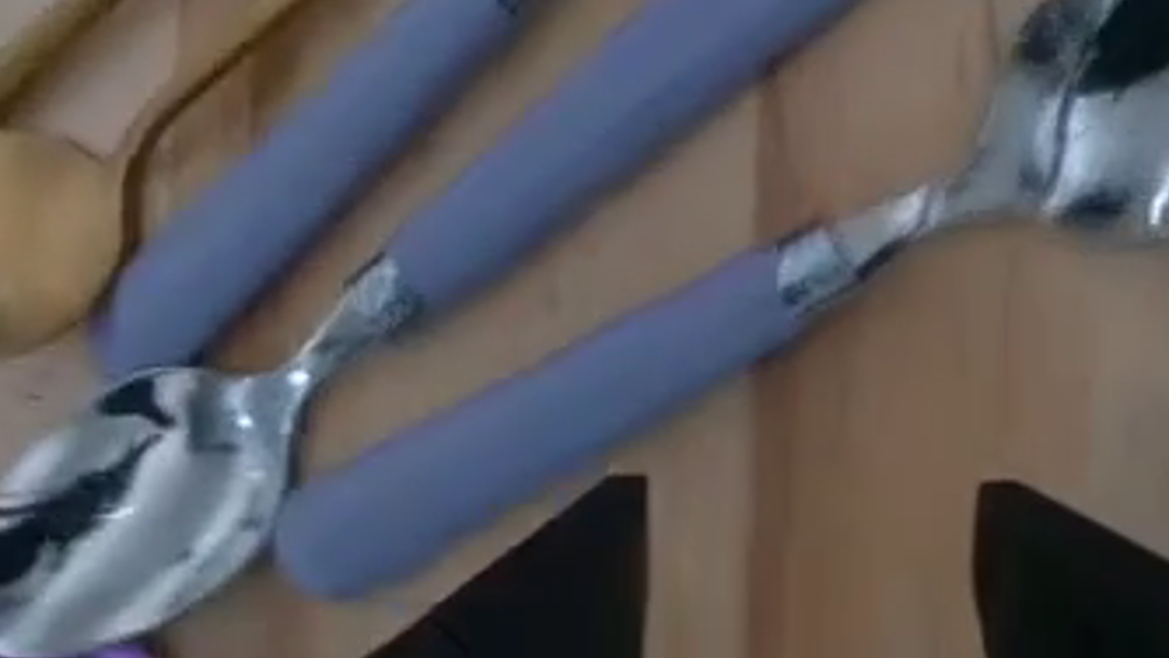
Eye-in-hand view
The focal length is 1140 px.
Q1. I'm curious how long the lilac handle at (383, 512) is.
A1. It comes to about 84 millimeters.

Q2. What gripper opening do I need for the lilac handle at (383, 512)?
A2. Around 16 millimeters across.

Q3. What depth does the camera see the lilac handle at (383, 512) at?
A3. The lilac handle at (383, 512) sits about 167 millimeters away.

